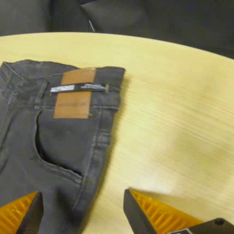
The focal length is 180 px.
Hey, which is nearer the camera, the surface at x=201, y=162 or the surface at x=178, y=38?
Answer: surface at x=201, y=162
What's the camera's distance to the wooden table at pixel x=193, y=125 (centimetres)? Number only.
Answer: 15.1
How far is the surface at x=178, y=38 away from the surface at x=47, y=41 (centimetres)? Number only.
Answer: 71.6
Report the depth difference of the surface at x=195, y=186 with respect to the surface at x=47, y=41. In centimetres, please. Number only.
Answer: -14.7
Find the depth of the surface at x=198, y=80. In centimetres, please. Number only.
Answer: 16.4
